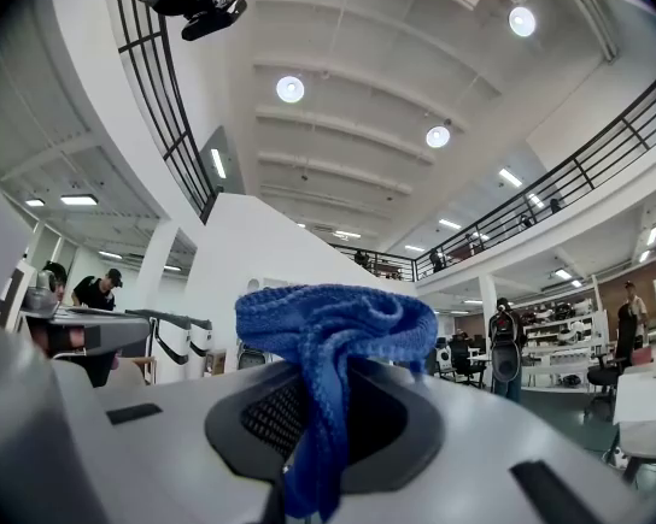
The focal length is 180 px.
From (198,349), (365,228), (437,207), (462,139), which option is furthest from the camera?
(365,228)

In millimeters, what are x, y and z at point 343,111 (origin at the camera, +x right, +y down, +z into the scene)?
(339, -3645, 3696)

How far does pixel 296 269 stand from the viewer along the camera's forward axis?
3131 mm

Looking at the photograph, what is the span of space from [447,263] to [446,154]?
115.55 inches

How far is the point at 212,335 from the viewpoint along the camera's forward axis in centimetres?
238.0

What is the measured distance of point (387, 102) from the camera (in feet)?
10.833

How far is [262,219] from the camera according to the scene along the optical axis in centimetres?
338.0

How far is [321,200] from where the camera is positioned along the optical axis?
6.412m

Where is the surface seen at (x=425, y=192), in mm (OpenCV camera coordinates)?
(2934, -2153, 4966)

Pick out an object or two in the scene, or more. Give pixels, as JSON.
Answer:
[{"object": "cloth", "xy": [323, 318]}]

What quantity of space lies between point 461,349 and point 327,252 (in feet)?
10.831

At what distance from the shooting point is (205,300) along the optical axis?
2576mm

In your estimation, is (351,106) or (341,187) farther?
(341,187)

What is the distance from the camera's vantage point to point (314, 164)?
198.03 inches

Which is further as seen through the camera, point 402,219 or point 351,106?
point 402,219

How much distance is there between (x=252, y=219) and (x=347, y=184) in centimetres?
354.6

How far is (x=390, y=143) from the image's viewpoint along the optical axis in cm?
408.1

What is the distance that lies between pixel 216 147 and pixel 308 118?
2.468m
